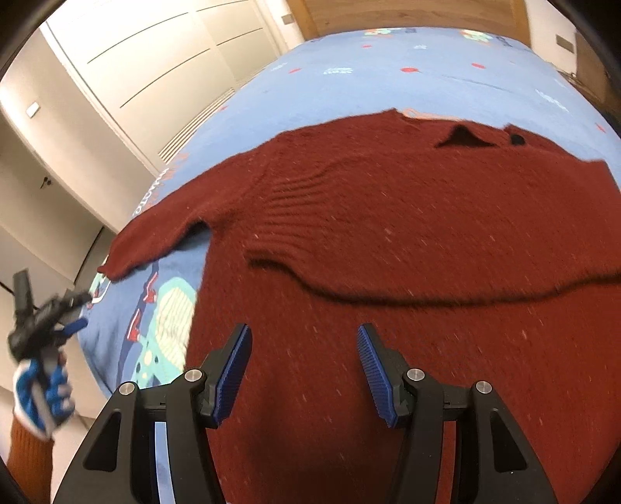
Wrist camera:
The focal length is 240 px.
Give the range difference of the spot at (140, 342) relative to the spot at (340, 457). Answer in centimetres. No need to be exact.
13 cm.
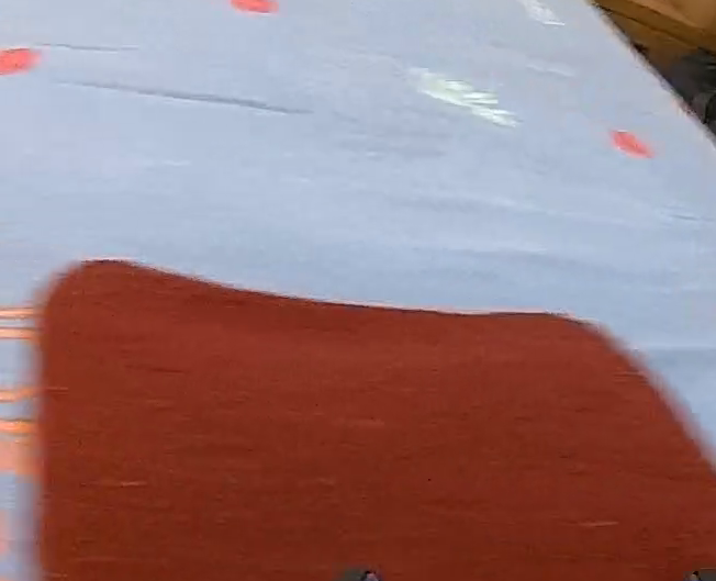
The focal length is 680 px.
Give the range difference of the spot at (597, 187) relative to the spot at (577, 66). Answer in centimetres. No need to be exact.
-20 cm.
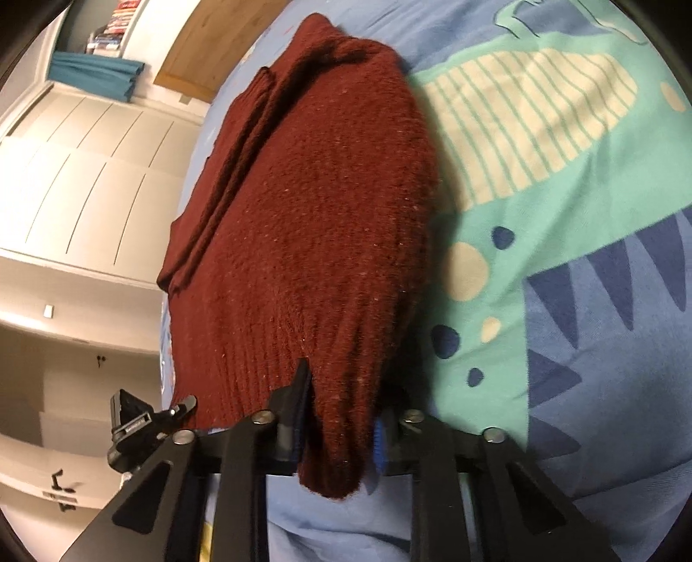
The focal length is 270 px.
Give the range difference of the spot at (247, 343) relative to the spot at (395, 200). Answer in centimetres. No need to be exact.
8 cm.
